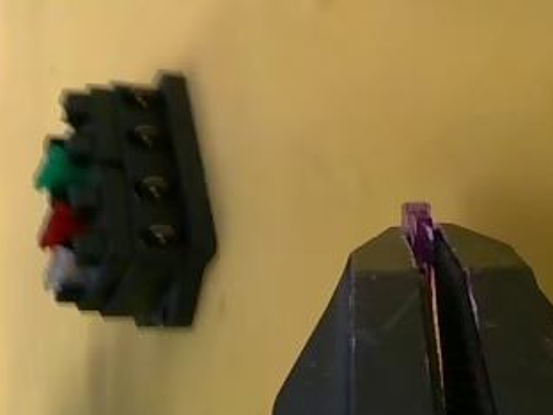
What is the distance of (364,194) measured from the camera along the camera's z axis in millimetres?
127

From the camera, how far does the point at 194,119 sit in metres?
0.205

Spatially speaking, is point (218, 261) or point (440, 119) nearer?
point (440, 119)

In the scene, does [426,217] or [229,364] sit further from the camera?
[229,364]

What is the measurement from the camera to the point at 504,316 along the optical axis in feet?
0.237

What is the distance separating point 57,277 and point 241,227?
0.059m

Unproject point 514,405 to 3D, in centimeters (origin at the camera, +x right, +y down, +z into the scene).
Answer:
(2.2, 1.8, 6.1)

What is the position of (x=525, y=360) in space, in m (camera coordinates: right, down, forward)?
(0.024, 0.015, 0.066)

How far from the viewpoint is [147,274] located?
19.3 centimetres

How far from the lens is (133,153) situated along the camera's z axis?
0.666ft

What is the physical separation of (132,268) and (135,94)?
0.186 ft

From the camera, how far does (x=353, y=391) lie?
6.3 centimetres

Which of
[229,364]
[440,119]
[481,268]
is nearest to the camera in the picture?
[481,268]

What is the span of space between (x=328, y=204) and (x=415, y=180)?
0.029m

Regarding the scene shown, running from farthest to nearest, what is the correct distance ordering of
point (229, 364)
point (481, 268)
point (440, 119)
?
point (229, 364)
point (440, 119)
point (481, 268)

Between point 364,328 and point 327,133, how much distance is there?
0.076 meters

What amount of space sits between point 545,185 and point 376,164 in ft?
0.137

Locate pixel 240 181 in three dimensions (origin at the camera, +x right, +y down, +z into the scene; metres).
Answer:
(-0.009, -0.006, 0.174)

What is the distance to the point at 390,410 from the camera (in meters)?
0.061

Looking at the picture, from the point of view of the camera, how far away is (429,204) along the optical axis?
10.7cm

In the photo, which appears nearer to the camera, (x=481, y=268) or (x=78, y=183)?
(x=481, y=268)

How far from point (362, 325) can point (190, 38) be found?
158mm

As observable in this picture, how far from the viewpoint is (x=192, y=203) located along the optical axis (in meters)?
0.193
